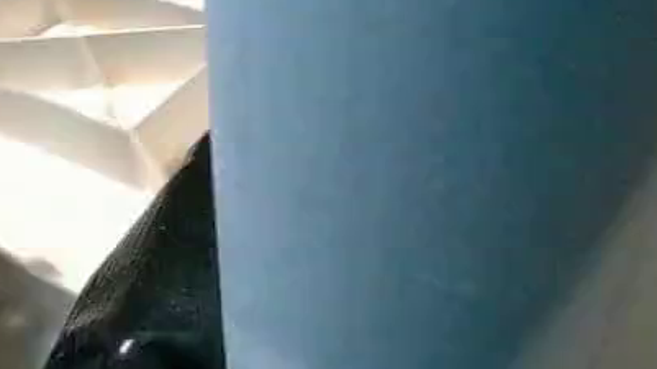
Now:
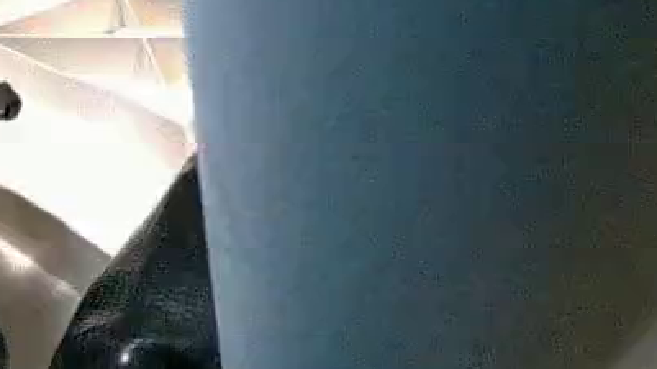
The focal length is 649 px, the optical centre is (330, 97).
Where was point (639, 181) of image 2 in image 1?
out of view
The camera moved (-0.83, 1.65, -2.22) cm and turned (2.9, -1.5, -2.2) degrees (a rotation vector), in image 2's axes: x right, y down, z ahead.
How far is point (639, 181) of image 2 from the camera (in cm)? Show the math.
Same point in image 1: out of view, so can't triangulate
Depth: about 4.8 cm
